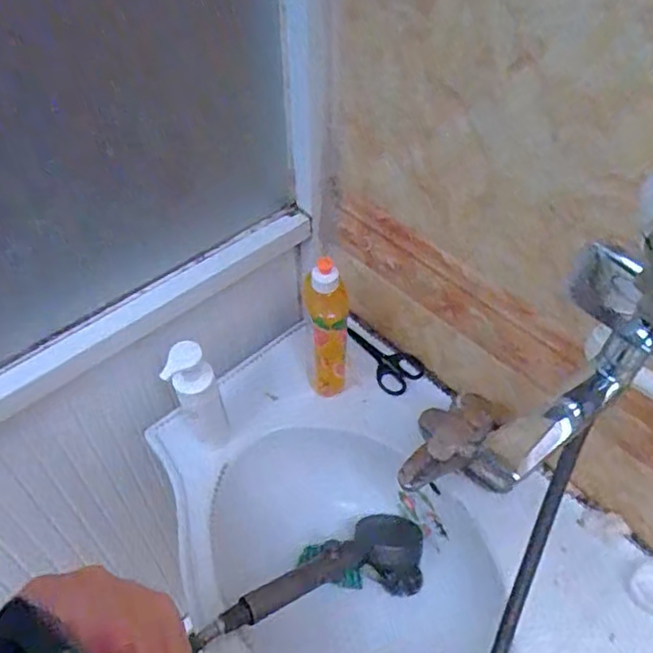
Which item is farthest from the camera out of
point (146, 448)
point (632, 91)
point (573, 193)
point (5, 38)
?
point (146, 448)

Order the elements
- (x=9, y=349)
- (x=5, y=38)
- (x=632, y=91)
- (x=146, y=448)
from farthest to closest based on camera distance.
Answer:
(x=146, y=448) > (x=9, y=349) > (x=632, y=91) > (x=5, y=38)

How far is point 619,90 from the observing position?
0.45 m

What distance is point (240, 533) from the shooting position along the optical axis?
28.24 inches

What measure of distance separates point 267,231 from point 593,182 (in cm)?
37.7

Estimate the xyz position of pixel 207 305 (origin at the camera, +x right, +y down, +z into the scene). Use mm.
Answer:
(-137, -24, 701)

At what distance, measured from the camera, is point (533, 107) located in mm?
512

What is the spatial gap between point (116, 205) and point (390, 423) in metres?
0.40

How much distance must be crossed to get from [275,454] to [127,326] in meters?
0.24

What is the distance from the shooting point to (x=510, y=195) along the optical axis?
0.57 metres

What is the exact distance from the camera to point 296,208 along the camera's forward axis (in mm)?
753

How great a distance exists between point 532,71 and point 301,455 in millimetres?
486

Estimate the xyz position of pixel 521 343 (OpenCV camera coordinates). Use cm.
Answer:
(20.9, 1.8, 65.5)

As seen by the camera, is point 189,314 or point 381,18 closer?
point 381,18

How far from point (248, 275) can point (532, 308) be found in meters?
0.32

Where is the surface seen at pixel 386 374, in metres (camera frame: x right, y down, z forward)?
(0.077, 0.062, 0.786)

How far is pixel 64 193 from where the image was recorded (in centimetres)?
52.6

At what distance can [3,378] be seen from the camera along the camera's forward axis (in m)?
0.59

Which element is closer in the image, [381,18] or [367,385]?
[381,18]

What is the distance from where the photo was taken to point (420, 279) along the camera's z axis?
0.72 m

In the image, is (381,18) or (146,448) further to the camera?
(146,448)

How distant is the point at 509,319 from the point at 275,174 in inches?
13.44

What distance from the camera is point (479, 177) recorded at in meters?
0.60
